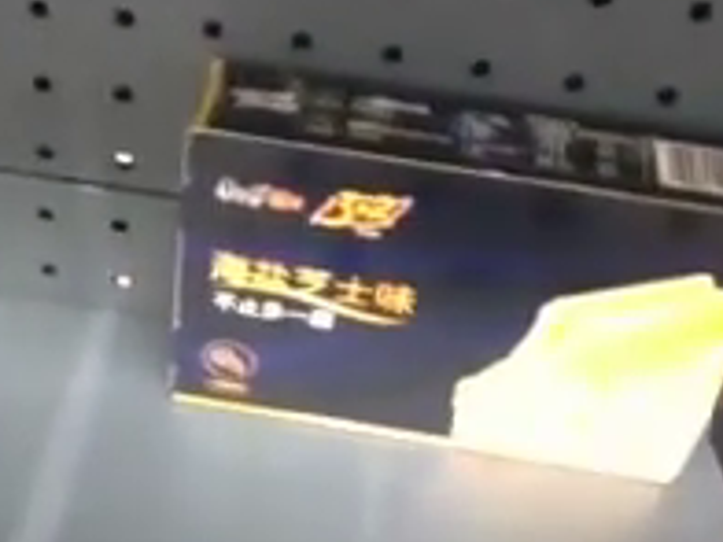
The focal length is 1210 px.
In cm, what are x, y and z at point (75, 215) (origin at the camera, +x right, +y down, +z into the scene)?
(-9.2, -1.7, 38.3)

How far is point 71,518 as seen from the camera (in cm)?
34.4

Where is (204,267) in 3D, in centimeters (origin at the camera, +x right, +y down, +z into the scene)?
(-4.6, 0.0, 34.4)

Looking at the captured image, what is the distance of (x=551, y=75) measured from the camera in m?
0.339

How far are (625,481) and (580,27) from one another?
0.141 metres

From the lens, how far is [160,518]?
1.144ft

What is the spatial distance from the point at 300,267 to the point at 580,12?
9.6cm

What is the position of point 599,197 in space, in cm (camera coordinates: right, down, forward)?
(5.7, -1.7, 31.8)

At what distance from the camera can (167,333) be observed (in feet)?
1.316

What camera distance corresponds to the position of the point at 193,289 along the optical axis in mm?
350

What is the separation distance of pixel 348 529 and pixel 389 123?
11.9 cm

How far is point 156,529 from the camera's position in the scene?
1.136 ft

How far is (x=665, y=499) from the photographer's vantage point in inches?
15.02

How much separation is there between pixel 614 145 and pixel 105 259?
0.533 feet

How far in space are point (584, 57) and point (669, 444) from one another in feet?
0.389

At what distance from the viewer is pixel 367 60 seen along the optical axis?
13.40 inches

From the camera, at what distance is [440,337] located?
352 mm

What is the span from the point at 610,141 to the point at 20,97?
0.547 ft
